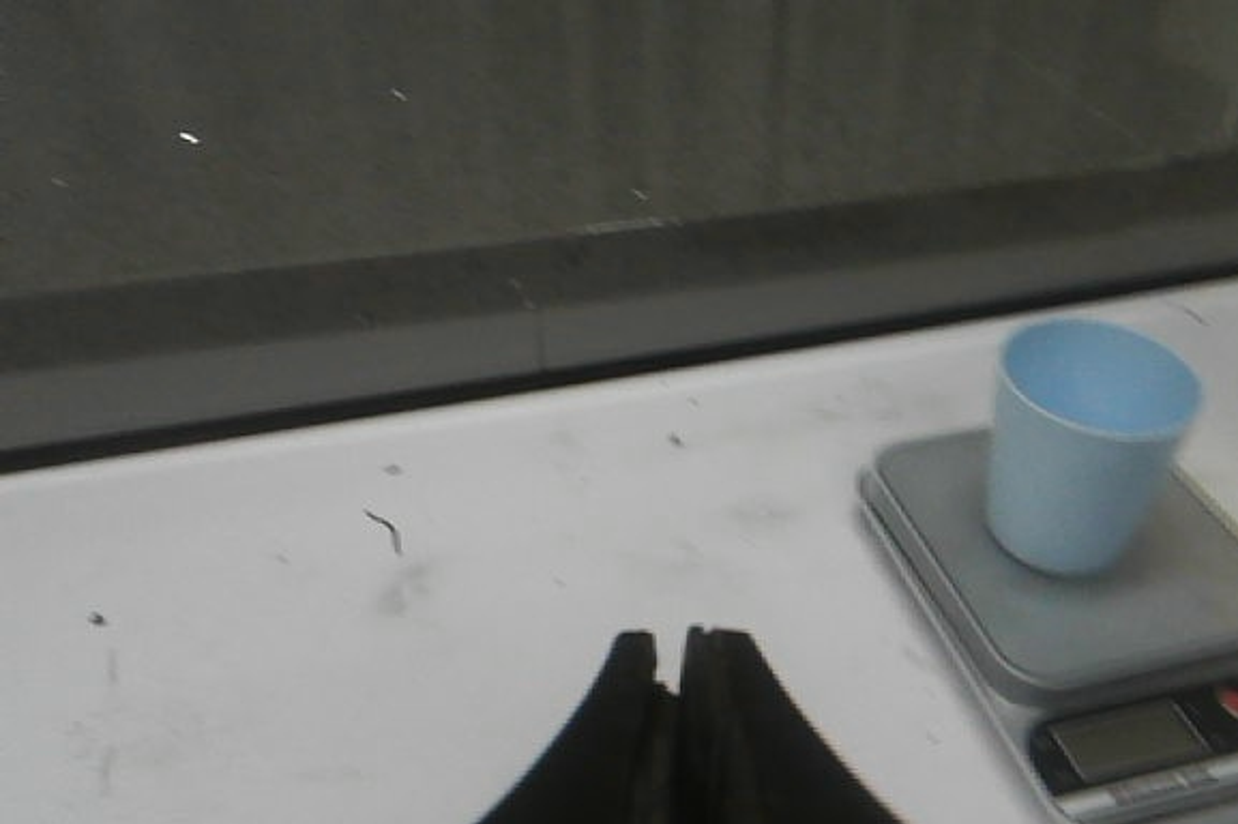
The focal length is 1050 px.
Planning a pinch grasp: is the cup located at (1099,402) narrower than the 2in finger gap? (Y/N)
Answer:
N
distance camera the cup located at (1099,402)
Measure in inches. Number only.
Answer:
17.3
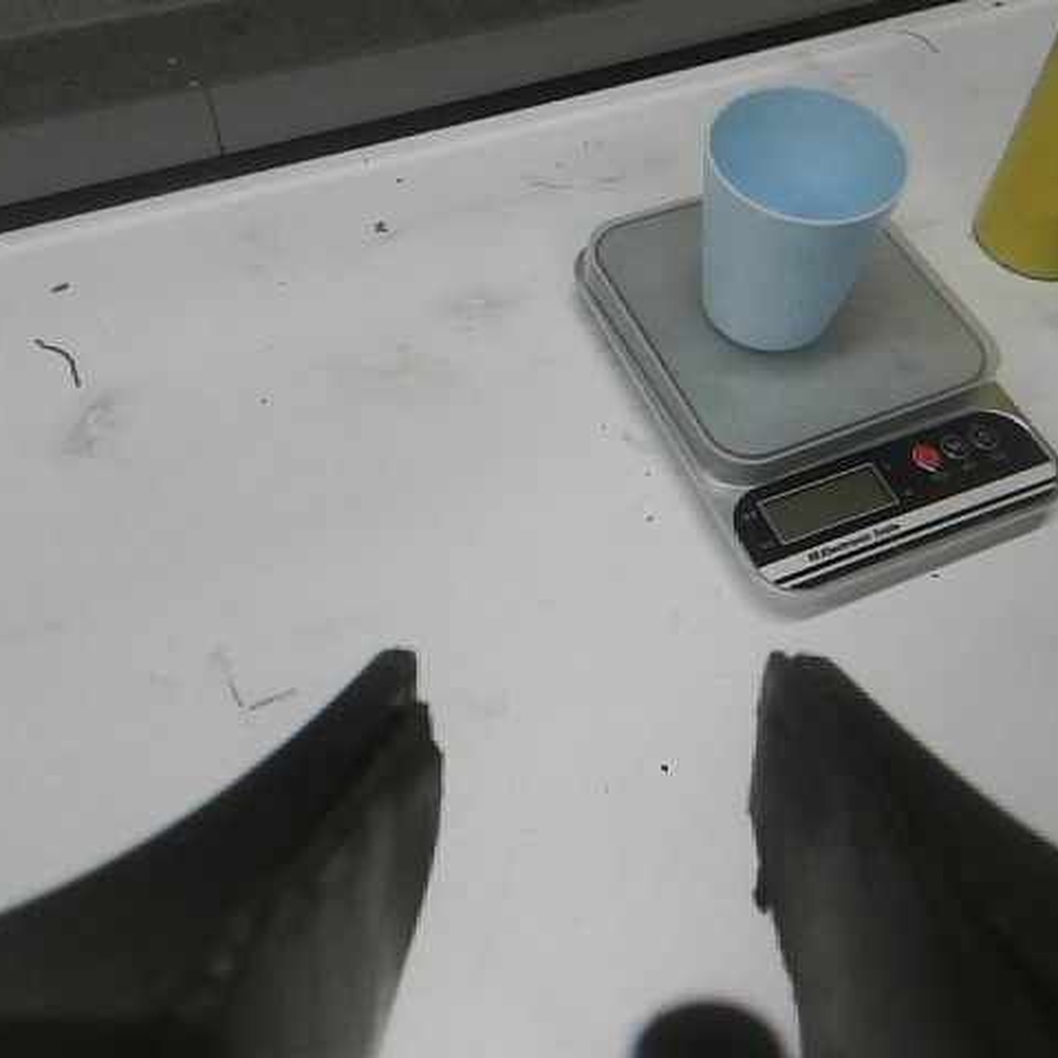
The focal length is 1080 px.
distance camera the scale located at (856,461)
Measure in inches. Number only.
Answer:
17.4
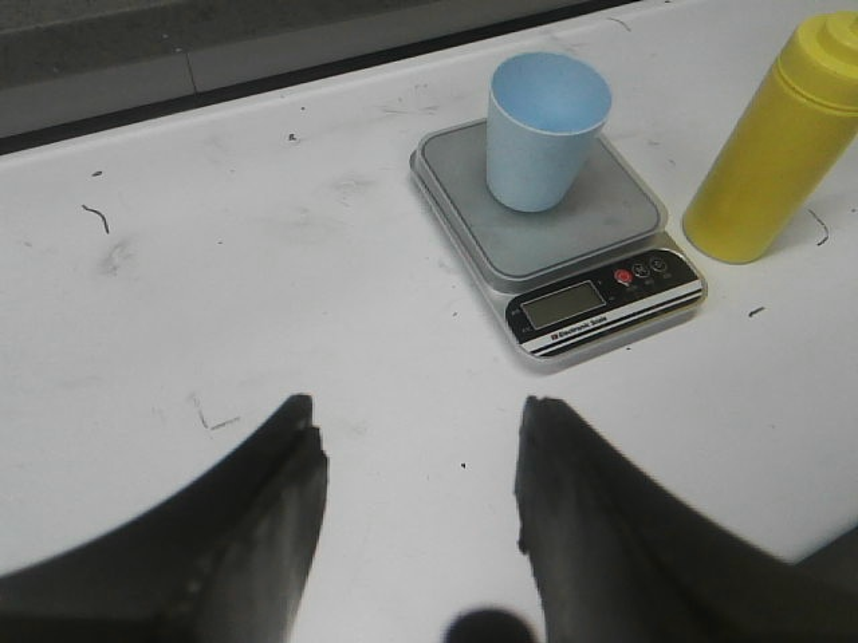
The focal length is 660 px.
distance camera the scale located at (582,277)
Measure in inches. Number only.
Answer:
17.5
